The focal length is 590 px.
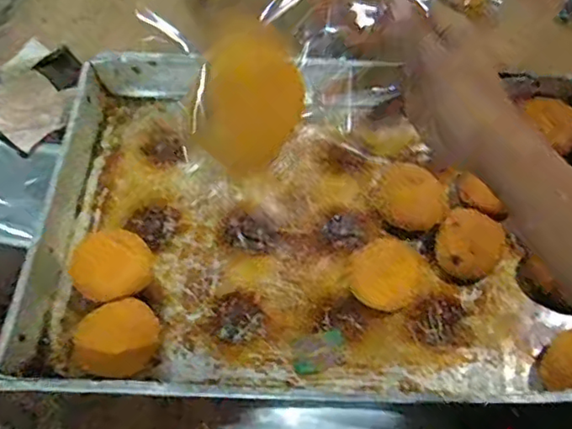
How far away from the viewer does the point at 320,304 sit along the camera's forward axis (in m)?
0.621

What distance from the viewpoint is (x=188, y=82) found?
0.744 meters

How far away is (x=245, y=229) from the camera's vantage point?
67.8cm

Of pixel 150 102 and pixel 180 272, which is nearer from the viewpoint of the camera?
pixel 180 272

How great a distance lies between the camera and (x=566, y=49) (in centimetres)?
85.4

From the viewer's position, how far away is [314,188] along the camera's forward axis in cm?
69.8

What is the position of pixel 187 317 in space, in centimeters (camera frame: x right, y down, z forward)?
(-10.1, 10.7, 62.5)

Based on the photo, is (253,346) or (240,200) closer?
(253,346)

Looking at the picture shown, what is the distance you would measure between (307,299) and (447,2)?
56.3 centimetres

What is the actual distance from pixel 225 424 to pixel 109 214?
0.266m

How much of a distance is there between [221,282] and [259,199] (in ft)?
0.365

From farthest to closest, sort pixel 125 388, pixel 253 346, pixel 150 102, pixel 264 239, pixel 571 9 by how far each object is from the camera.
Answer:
pixel 571 9 → pixel 150 102 → pixel 264 239 → pixel 253 346 → pixel 125 388

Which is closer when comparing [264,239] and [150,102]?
[264,239]

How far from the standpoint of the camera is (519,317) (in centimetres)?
59.6

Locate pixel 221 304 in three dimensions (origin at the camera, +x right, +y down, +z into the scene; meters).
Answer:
(-0.067, 0.095, 0.632)

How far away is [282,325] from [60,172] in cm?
29.4

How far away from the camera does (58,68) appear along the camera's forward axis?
2.744 feet

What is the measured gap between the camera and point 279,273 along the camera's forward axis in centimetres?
64.5

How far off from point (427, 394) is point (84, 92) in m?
0.509

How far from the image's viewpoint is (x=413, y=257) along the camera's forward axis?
63.3 cm

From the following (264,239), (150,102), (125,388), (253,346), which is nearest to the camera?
(125,388)

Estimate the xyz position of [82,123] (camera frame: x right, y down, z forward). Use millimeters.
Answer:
(-230, -103, 708)

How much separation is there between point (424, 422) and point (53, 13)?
0.805 meters
